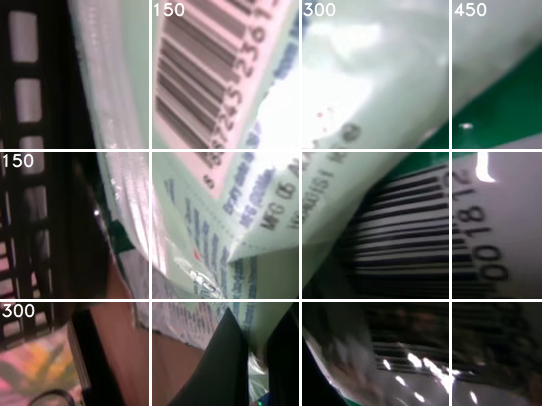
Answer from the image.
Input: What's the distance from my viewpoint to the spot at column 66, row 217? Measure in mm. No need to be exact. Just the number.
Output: 266
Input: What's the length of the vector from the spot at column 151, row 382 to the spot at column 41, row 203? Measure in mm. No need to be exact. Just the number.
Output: 150
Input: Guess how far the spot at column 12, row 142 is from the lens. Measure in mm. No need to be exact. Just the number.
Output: 217
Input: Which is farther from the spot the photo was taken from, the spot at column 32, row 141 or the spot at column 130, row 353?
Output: spot at column 130, row 353
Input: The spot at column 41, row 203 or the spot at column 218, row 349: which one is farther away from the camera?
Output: spot at column 41, row 203
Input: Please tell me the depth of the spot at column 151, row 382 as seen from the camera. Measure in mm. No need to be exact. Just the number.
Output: 257
